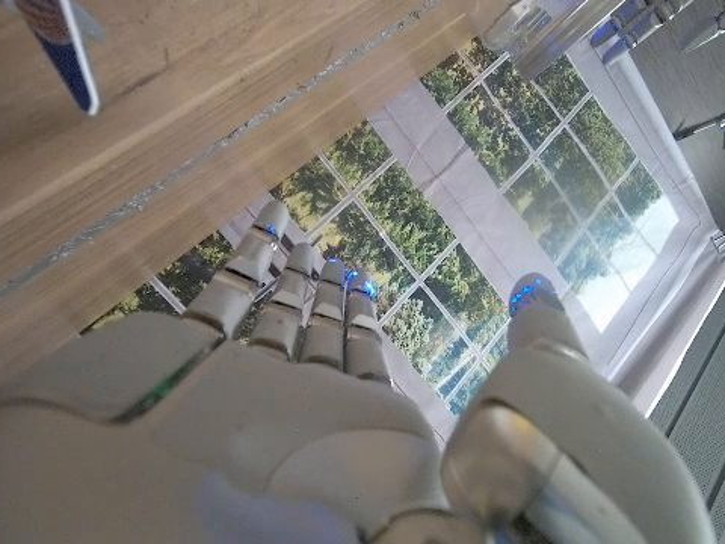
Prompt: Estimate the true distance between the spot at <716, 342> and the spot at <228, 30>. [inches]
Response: 76.1 in

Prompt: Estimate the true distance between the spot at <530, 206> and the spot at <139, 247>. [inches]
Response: 28.0 in

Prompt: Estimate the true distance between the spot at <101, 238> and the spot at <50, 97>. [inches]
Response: 6.8 in

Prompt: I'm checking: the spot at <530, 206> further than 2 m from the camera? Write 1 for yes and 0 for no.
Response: 0

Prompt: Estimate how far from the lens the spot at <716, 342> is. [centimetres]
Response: 131.3 cm

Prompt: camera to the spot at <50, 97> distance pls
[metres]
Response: 0.165 m

